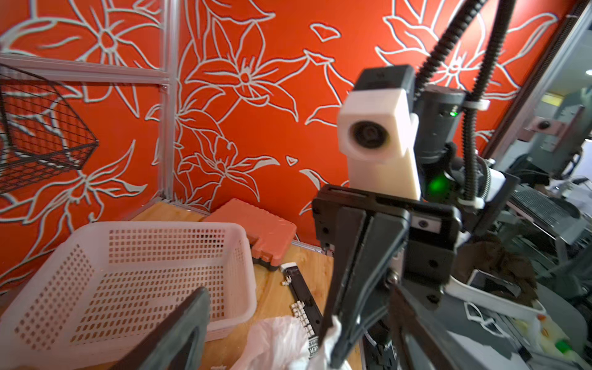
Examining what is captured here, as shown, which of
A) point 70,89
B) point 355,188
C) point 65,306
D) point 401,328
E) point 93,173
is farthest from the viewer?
point 93,173

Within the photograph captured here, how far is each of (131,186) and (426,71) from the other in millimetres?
810

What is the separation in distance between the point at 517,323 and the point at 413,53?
88.6cm

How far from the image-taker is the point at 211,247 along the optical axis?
57.0 cm

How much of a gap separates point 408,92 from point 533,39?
28.51 inches

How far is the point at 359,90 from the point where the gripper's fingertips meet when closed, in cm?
10.9

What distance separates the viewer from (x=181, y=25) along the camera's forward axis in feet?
2.029

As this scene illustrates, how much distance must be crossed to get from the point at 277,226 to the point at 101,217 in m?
0.499

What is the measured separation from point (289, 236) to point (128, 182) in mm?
527

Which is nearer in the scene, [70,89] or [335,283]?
[335,283]

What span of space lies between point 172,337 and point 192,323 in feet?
0.041

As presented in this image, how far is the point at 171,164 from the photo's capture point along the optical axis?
0.778 metres

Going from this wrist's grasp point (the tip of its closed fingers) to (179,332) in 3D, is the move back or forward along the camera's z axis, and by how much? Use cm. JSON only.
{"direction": "back", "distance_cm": 2.2}

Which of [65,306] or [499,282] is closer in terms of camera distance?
[65,306]

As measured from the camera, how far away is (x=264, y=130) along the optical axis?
2.285 feet

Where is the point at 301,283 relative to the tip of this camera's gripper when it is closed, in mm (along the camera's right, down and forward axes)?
(4, 224, 483)

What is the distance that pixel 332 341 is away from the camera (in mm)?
101

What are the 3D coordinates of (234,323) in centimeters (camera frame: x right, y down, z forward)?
(-11.5, 23.9, 36.5)

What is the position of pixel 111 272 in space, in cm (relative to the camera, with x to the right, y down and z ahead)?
(-43.3, 20.2, 47.6)

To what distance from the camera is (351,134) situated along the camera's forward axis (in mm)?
123

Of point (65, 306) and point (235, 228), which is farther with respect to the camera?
point (235, 228)

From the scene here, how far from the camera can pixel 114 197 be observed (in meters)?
0.604

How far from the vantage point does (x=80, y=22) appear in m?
0.407

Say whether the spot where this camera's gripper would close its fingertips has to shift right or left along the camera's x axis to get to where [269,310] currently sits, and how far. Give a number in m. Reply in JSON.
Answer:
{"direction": "left", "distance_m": 0.073}

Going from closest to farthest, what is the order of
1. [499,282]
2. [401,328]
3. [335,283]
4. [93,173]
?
[401,328] < [335,283] < [93,173] < [499,282]

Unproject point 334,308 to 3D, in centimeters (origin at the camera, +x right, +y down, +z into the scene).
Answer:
(2.0, 6.8, 11.6)

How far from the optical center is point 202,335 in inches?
3.56
